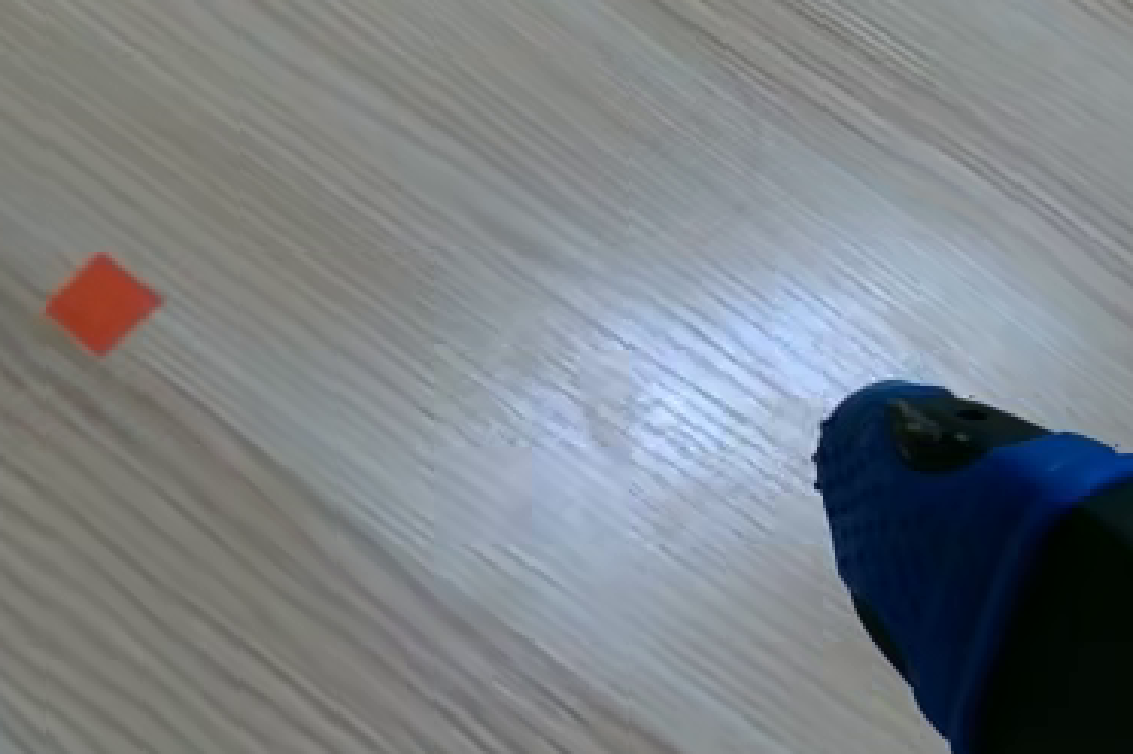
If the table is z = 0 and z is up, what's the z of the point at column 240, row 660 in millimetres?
Measured up from the table, the point at column 240, row 660 is at 0 mm.

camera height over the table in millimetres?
The lens's height over the table is 270 mm.

